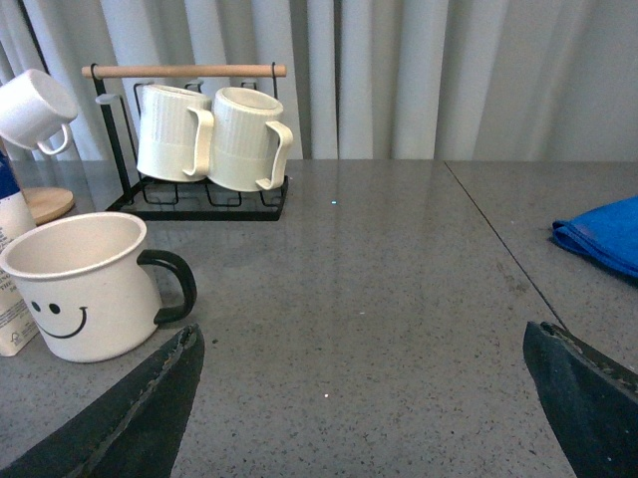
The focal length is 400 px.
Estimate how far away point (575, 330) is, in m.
0.328
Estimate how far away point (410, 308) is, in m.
0.353
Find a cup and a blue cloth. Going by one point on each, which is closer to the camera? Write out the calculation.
Cup: pixel (82, 283), depth: about 26.2 cm
Blue cloth: pixel (602, 230), depth: about 42.4 cm
Compare the depths: 26.2 < 42.4
Answer: cup
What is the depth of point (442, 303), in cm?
36.0
